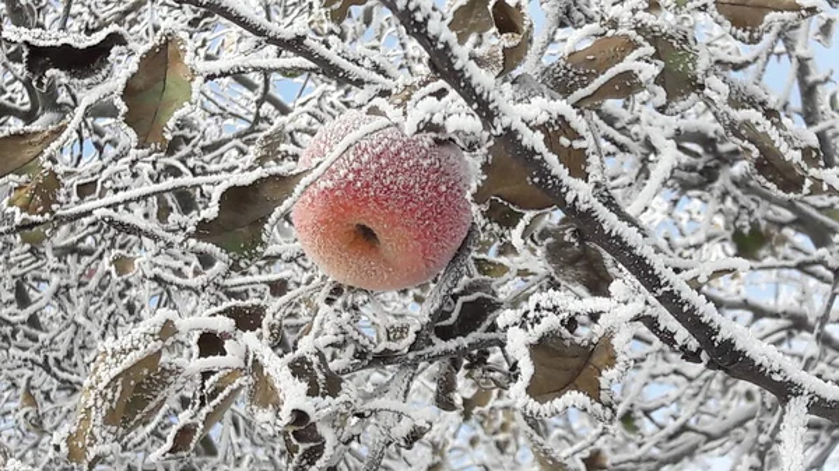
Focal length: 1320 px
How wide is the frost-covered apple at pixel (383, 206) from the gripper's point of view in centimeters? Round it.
For the frost-covered apple at pixel (383, 206), the width is 7 centimeters.
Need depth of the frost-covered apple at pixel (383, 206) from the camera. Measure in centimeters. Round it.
Along the camera's viewing axis, the frost-covered apple at pixel (383, 206) is 51 centimeters out.
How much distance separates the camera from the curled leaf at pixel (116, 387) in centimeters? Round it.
The curled leaf at pixel (116, 387) appears at a camera distance of 49 centimeters.
